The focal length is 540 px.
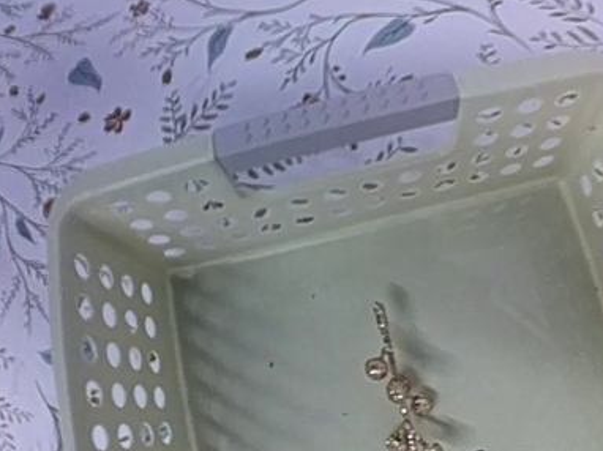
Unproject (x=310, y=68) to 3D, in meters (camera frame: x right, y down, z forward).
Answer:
(0.004, -0.081, 0.271)

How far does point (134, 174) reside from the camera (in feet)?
0.575

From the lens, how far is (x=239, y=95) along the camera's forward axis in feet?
0.899

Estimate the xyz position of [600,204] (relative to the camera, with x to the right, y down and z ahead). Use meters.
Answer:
(0.119, -0.008, 0.193)

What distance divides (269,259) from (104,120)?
0.426 ft

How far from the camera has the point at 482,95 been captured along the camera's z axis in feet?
0.522

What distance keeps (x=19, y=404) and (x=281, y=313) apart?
148 millimetres

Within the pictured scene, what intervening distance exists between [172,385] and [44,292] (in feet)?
0.307

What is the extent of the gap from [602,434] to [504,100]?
0.143 metres

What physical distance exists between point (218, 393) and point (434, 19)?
0.217 meters

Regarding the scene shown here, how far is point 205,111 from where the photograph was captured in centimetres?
27.5

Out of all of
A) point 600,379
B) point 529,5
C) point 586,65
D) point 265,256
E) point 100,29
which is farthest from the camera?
point 100,29

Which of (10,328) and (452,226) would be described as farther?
(10,328)

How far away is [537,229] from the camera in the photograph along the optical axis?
0.219 metres

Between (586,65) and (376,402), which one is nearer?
(586,65)

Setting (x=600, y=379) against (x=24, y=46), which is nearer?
(x=600, y=379)

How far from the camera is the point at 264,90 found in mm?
272

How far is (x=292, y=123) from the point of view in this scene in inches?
6.60

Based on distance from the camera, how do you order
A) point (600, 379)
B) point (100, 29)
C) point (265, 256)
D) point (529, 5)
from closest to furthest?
point (600, 379) → point (265, 256) → point (529, 5) → point (100, 29)

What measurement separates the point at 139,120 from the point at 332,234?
127mm

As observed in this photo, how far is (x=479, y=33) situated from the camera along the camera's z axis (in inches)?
10.29

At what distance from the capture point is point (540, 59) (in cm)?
15.7

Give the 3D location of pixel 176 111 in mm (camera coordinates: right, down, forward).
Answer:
(-68, -60, 278)
